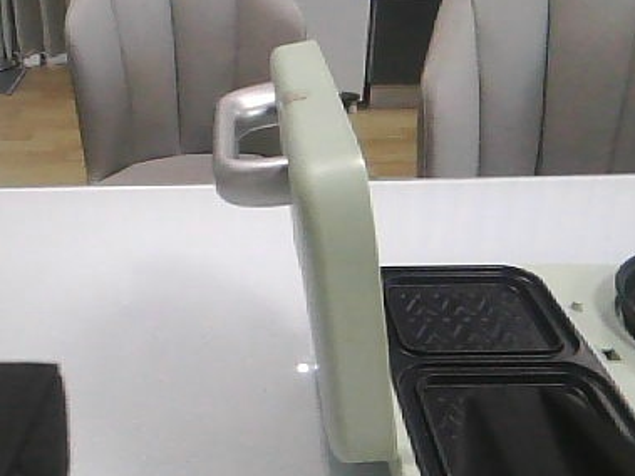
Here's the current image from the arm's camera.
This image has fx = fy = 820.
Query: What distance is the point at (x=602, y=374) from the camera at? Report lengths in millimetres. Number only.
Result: 529
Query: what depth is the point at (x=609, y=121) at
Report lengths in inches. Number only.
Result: 55.8
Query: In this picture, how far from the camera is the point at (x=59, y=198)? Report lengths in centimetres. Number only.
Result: 86.8
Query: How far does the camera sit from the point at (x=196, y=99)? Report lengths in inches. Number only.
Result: 68.8
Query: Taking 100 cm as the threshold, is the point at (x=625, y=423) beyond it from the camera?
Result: No
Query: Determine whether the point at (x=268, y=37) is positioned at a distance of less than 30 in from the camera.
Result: No
